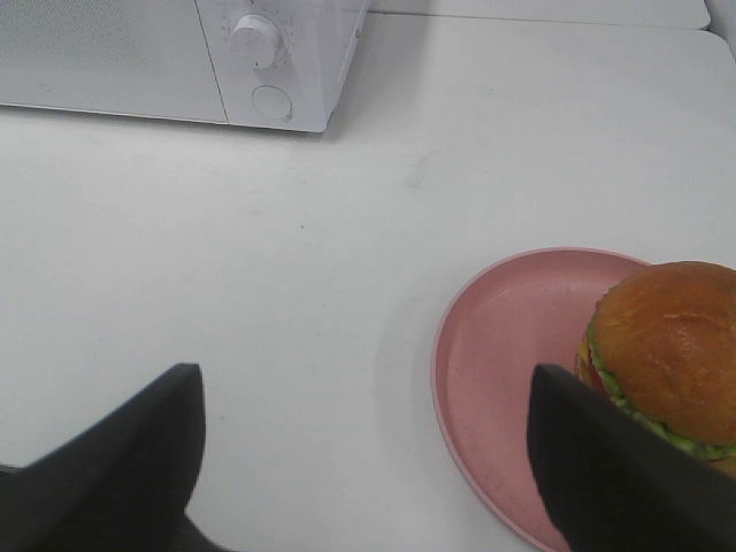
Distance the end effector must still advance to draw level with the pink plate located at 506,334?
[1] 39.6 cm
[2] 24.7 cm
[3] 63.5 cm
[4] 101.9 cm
[2] 24.7 cm
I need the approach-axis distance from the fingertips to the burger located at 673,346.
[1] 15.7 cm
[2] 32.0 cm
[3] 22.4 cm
[1] 15.7 cm
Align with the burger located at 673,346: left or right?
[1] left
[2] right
[2] right
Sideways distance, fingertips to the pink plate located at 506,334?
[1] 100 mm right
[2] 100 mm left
[1] 100 mm right
